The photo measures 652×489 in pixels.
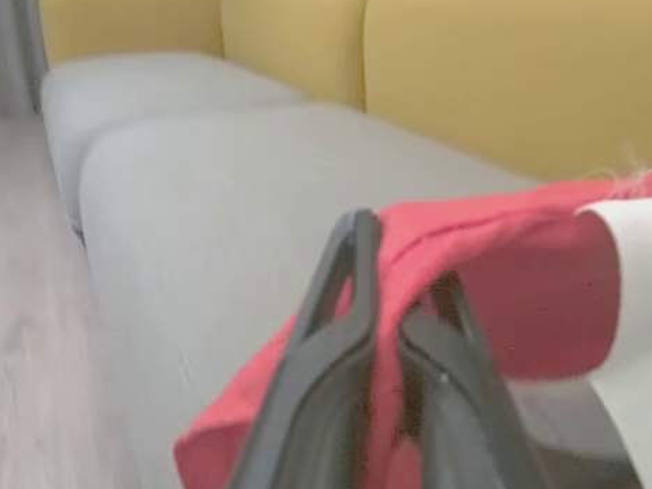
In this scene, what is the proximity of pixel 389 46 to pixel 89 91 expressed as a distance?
30.56 inches

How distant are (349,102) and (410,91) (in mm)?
269

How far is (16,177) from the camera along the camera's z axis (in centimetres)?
229.9

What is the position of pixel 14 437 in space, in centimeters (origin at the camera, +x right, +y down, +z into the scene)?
(-44.3, 27.6, 104.0)

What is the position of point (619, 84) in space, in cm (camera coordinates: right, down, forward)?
(36.6, -19.8, 81.4)

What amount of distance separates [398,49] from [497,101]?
0.346m

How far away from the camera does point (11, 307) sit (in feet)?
4.642

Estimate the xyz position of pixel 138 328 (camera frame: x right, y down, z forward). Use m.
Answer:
(-0.179, 0.080, 0.685)

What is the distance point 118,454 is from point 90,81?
112.0 centimetres

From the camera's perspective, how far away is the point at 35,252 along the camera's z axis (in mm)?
1671

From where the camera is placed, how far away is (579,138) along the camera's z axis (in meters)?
0.898

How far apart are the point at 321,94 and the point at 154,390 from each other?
47.78 inches

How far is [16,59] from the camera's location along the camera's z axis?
313.8cm

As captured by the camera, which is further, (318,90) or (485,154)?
(318,90)

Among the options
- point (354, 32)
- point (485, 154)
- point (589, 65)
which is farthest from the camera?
point (354, 32)

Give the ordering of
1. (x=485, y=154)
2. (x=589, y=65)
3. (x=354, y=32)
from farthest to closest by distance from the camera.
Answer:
1. (x=354, y=32)
2. (x=485, y=154)
3. (x=589, y=65)

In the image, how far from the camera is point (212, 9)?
247.9cm

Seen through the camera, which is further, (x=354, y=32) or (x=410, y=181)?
(x=354, y=32)

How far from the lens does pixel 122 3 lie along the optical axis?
2.406 metres

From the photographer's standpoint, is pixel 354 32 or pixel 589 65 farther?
pixel 354 32

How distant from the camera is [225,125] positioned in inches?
47.53

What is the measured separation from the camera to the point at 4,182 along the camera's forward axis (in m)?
2.243

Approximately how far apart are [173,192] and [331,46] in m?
0.834
